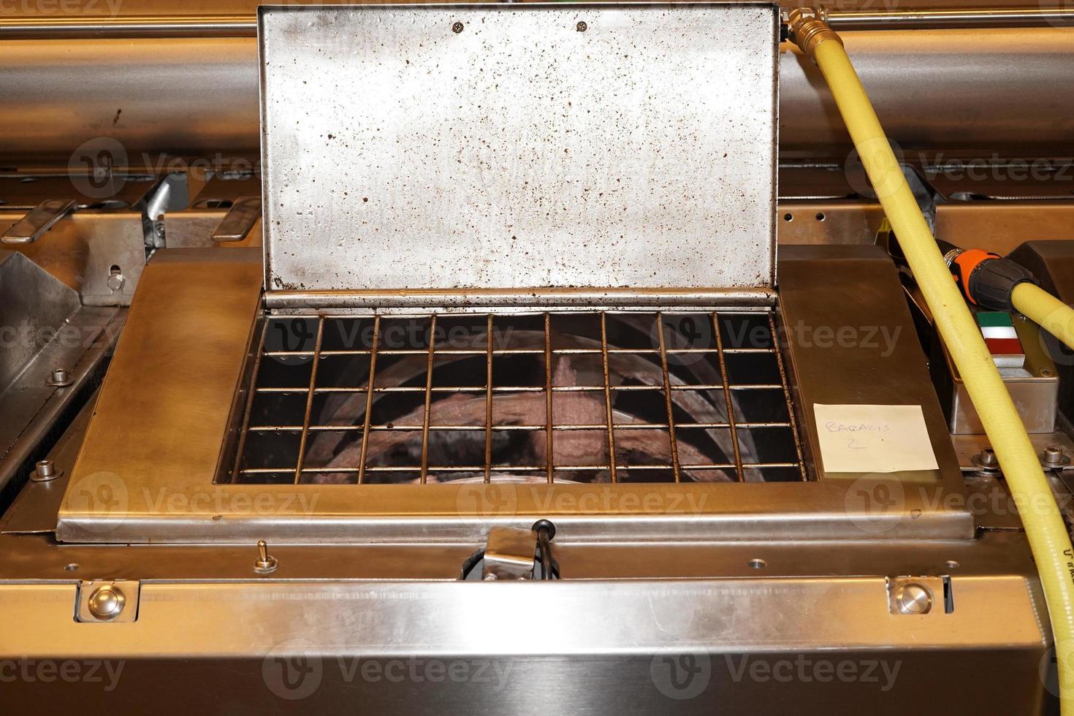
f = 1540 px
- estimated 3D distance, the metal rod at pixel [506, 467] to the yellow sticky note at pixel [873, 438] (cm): 24.2
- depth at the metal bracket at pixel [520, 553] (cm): 93.5
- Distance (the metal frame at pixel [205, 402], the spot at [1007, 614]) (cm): 53.0
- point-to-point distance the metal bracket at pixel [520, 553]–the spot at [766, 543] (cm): 15.8
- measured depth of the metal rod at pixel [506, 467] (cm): 101.1
